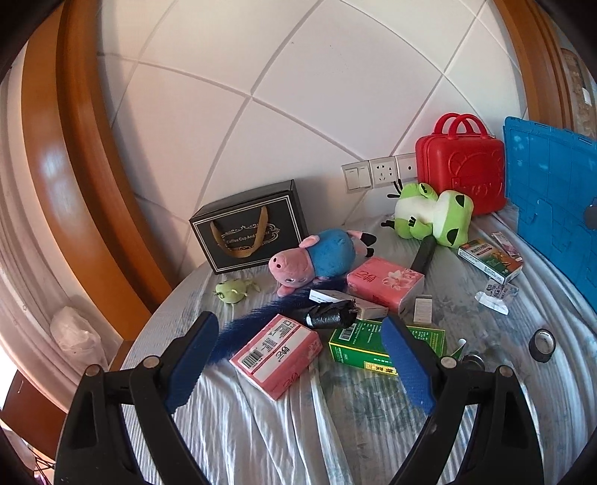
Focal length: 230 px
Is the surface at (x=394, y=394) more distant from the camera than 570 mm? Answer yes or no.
no
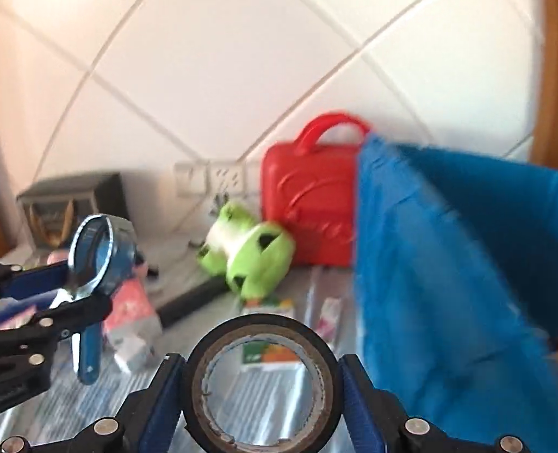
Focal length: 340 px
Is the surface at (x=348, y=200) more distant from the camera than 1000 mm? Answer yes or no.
no
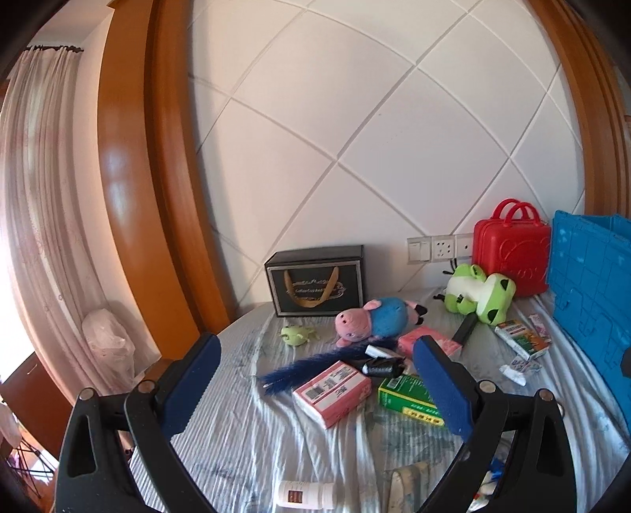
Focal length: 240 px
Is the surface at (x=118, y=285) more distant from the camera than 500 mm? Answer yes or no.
yes
